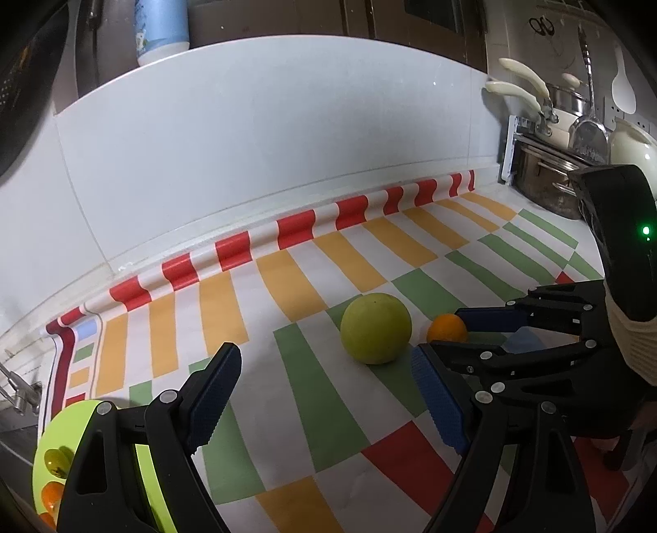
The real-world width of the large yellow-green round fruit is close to 4.8 cm.
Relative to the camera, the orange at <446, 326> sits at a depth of 15.7 cm.
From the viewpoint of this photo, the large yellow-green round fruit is 15.3 cm away.
